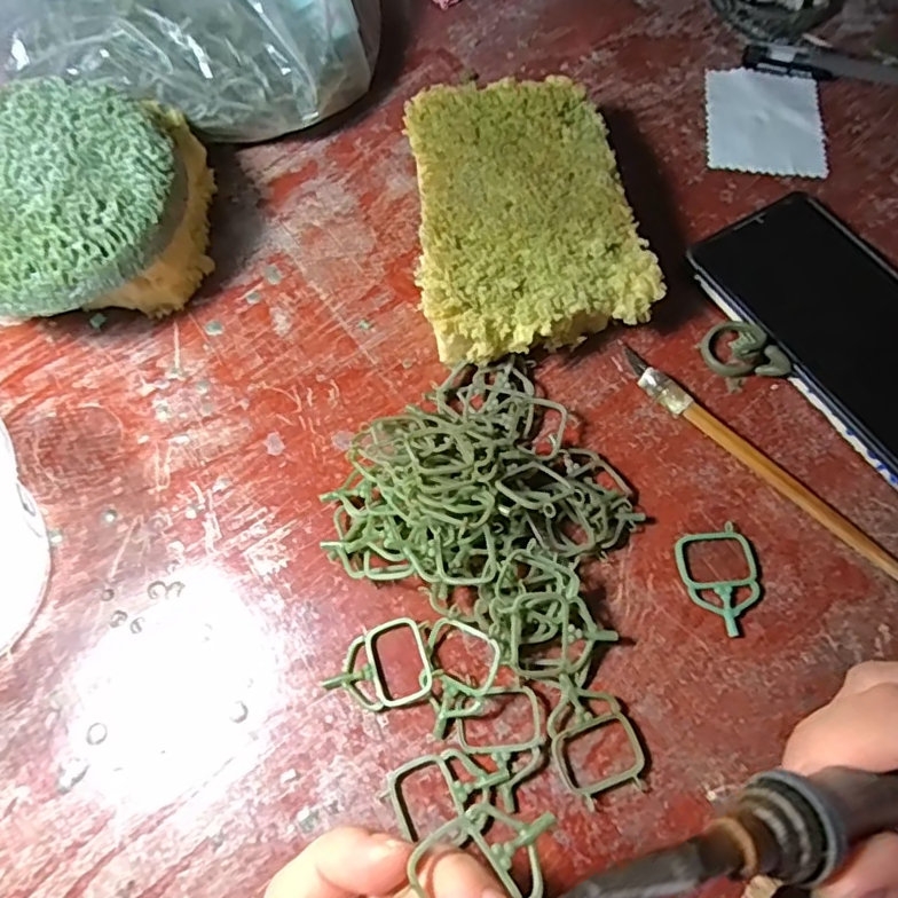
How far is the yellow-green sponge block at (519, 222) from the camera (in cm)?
29.6
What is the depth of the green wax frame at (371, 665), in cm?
22.9
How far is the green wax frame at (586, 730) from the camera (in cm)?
21.7
